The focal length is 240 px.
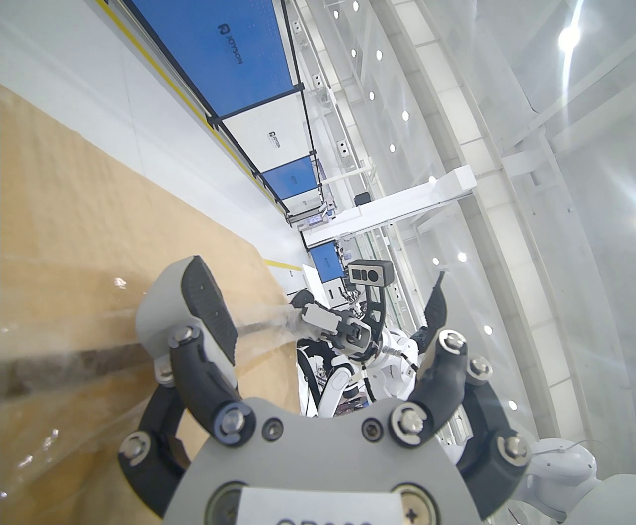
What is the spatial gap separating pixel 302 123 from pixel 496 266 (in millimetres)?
7601

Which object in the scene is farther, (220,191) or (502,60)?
(502,60)

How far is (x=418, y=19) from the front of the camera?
274.96 inches

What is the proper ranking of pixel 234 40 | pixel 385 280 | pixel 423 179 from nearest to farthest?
pixel 385 280
pixel 234 40
pixel 423 179

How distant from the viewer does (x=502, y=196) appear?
6994 millimetres

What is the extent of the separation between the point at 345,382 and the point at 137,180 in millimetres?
1998

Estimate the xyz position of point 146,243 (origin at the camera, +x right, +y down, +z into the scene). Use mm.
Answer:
(-100, -11, 129)

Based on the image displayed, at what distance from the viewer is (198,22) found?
1.649 m

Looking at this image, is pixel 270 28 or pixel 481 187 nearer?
pixel 270 28

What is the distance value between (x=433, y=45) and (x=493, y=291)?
26.734 ft

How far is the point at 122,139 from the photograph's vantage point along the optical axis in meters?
1.193

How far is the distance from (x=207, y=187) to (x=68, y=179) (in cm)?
229.7

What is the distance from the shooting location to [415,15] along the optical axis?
6.982 meters

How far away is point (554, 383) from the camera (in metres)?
6.285

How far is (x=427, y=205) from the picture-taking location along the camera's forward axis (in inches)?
297.81

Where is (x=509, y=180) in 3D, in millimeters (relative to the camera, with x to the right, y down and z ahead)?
(5534, -2471, 6918)

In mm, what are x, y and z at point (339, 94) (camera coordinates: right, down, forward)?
(548, -6608, 9180)

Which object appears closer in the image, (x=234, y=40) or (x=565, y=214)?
(x=234, y=40)

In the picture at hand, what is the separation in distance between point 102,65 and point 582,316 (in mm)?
9806

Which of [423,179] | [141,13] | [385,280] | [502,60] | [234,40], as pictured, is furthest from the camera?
[423,179]

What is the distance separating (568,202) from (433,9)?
7.187 meters

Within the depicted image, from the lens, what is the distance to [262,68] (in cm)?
220.3

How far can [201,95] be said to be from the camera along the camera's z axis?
2260 mm
